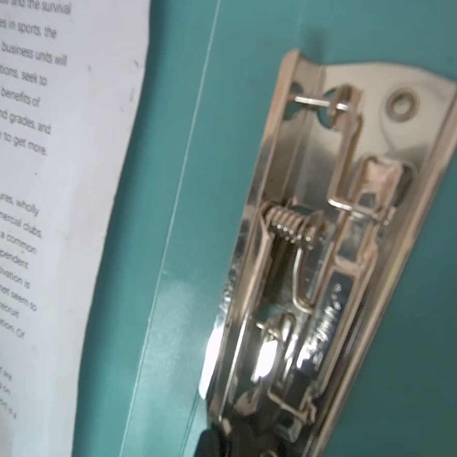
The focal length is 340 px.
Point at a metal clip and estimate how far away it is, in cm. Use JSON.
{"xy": [333, 247], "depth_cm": 7.3}
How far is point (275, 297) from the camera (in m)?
0.081
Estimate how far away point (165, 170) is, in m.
0.094
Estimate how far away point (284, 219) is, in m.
0.074
